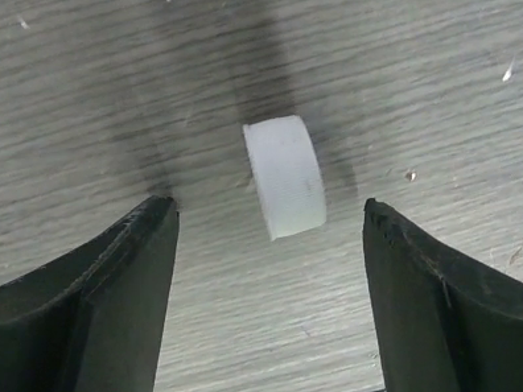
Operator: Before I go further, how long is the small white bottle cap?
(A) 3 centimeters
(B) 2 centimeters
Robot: A
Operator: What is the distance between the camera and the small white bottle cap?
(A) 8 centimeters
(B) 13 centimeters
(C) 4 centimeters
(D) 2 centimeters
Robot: B
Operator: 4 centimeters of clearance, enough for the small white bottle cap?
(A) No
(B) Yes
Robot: B
